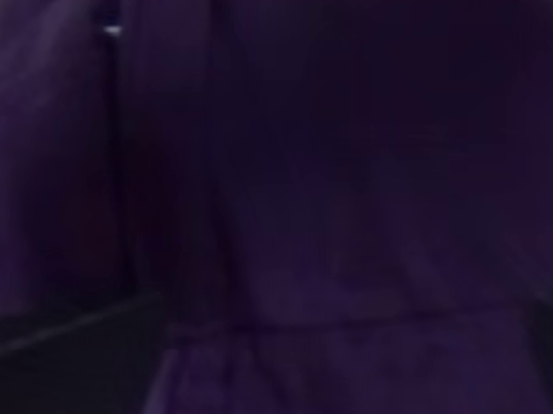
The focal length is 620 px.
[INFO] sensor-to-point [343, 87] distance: 19.1 centimetres
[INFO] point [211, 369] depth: 16.0 centimetres
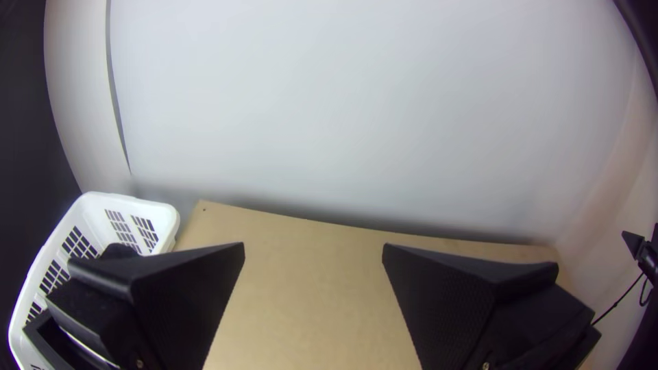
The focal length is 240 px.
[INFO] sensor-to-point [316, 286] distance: 37.8 centimetres
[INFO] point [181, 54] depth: 40.2 centimetres
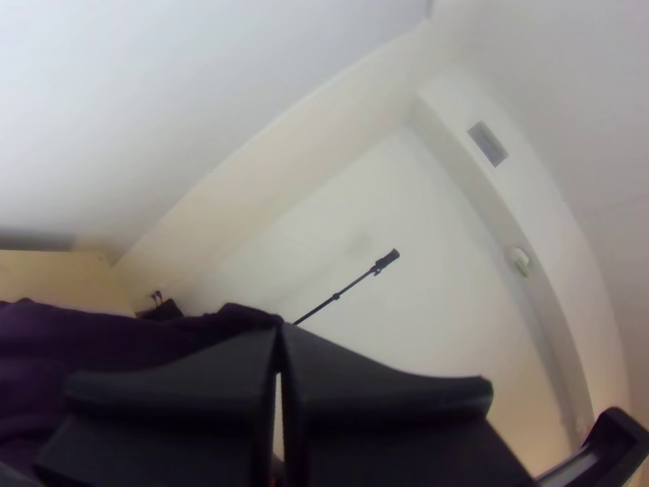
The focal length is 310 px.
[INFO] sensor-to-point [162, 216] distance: 93.9 centimetres
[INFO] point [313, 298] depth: 184.5 centimetres
